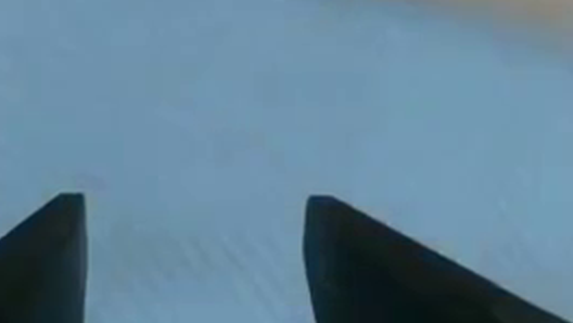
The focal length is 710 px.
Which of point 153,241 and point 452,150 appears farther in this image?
point 452,150

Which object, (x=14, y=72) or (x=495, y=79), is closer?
(x=14, y=72)

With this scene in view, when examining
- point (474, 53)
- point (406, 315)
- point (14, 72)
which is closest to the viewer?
point (406, 315)

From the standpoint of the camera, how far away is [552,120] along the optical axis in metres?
0.218

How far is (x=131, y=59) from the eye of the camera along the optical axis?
166 mm

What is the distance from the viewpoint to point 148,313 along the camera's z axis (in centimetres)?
17.4

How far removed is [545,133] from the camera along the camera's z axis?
0.218 meters

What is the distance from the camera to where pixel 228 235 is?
0.593 feet

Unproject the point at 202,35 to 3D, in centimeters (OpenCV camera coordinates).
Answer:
(-2.1, -3.1, 17.2)

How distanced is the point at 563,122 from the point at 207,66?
0.108 metres

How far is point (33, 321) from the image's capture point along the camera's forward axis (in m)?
0.066

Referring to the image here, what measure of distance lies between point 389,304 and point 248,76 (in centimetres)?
10.3

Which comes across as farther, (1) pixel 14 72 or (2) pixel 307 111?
(2) pixel 307 111

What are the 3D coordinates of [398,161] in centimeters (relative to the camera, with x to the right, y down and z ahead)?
(2.9, 0.0, 19.9)

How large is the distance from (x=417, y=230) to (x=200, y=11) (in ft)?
0.276

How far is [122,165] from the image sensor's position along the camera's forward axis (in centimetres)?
16.7

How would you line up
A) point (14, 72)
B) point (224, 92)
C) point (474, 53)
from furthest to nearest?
point (474, 53)
point (224, 92)
point (14, 72)

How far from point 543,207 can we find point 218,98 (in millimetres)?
103

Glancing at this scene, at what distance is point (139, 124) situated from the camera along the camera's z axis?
168 mm

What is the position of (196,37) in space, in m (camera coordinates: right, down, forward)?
(-0.022, -0.030, 0.172)

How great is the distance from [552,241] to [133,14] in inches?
5.39

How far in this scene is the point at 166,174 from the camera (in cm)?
17.2

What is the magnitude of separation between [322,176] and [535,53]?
0.073 m
